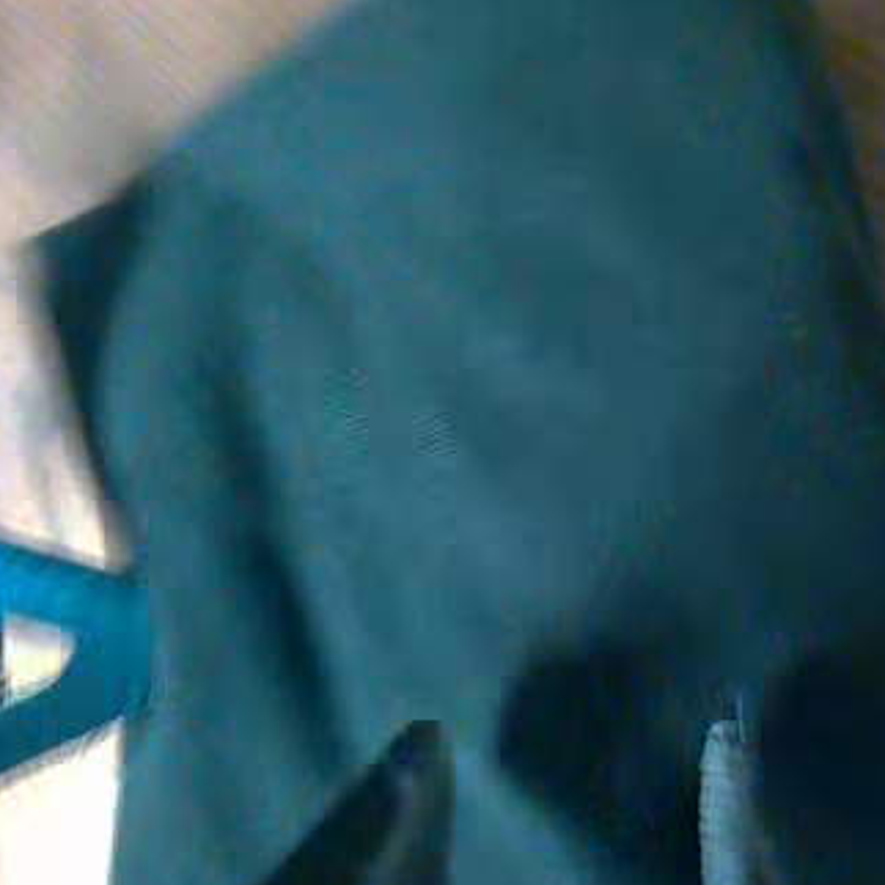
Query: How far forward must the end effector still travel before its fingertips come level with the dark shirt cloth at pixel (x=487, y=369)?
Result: 0.070 metres forward.
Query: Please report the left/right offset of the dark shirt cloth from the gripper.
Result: That's 0.016 metres left.
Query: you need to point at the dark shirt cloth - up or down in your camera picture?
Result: Up.
